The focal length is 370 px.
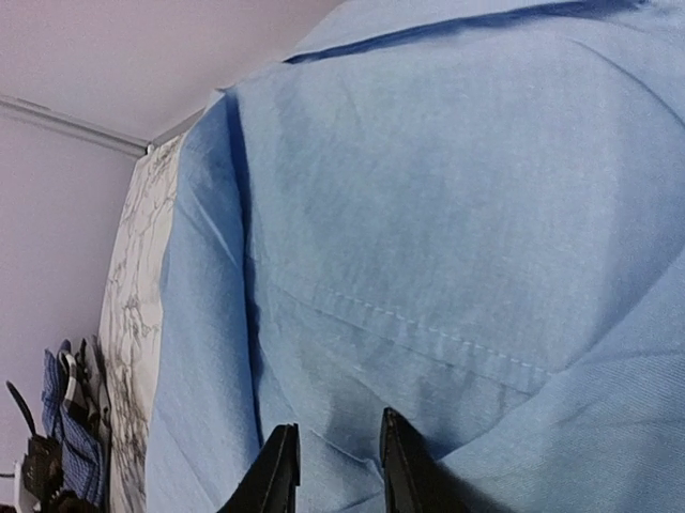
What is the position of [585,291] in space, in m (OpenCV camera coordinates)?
(0.053, 0.008, 0.066)

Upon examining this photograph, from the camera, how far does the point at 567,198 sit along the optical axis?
73 millimetres

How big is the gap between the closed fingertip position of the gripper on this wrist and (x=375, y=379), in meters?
0.020

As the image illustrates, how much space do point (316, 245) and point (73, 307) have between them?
65.9cm

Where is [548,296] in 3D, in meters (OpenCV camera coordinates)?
(0.048, 0.010, 0.072)

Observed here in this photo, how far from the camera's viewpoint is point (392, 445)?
0.269 ft

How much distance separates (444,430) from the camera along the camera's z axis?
8.0 cm

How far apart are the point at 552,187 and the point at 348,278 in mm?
63

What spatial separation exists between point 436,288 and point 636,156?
0.196 ft

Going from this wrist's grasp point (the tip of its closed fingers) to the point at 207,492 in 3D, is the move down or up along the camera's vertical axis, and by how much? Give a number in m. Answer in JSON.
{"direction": "down", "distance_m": 0.062}

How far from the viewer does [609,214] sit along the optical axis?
6.5 centimetres

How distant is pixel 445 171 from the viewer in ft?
0.317

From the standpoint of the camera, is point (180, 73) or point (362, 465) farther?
point (180, 73)

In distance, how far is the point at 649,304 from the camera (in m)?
0.053

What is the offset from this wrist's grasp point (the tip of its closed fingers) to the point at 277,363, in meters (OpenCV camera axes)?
(-0.021, -0.012, 0.035)

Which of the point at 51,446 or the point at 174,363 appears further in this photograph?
the point at 51,446

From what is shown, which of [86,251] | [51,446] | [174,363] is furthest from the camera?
[86,251]

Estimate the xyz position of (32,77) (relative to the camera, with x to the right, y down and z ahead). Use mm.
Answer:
(-401, -235, 337)

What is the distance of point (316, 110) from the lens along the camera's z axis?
0.143 m

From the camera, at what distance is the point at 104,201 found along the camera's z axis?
591 mm

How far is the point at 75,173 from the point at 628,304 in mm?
741

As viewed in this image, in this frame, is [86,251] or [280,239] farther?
[86,251]

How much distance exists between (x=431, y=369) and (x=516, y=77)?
0.082 meters

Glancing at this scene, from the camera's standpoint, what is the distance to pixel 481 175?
0.089m

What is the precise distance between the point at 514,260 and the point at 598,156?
33 millimetres

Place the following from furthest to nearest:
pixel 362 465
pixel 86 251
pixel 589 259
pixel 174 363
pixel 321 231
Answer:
pixel 86 251 > pixel 174 363 > pixel 321 231 > pixel 362 465 > pixel 589 259

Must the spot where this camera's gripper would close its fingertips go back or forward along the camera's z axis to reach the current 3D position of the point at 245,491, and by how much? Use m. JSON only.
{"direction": "back", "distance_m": 0.030}
